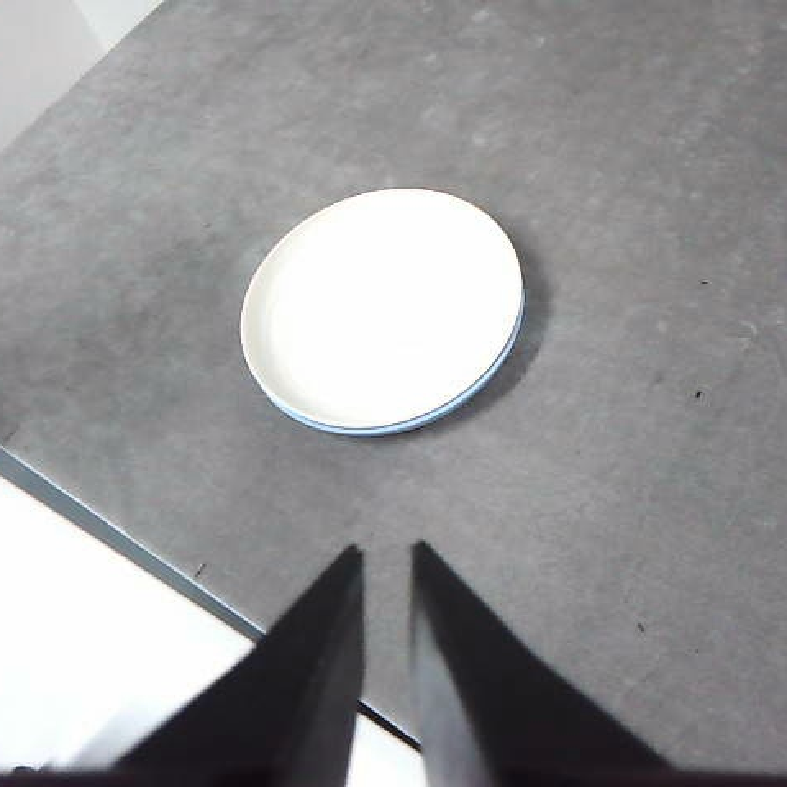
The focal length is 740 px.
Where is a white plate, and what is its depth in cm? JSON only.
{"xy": [382, 310], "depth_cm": 53.6}
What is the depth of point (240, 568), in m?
0.467
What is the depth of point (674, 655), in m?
0.377
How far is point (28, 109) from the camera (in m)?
1.442
